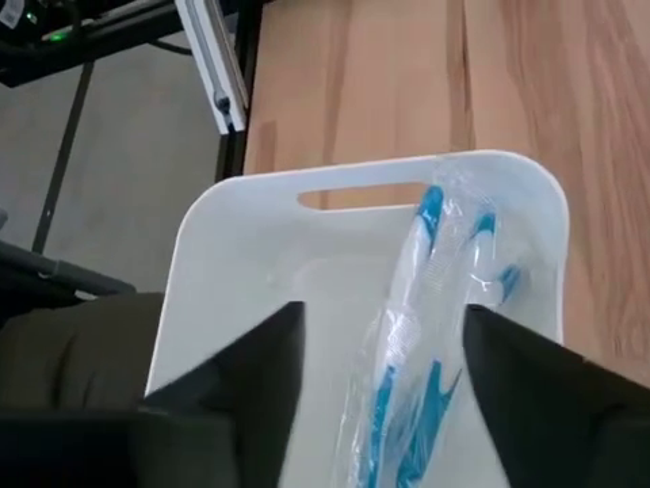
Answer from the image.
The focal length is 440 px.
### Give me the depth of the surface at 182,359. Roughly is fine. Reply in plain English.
The surface at 182,359 sits 17 centimeters from the camera.

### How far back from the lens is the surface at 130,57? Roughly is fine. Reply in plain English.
The range from the camera to the surface at 130,57 is 182 centimeters.

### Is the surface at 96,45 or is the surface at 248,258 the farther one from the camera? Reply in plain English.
Checking the surface at 96,45 against the surface at 248,258, the farther from the camera turns out to be the surface at 96,45.

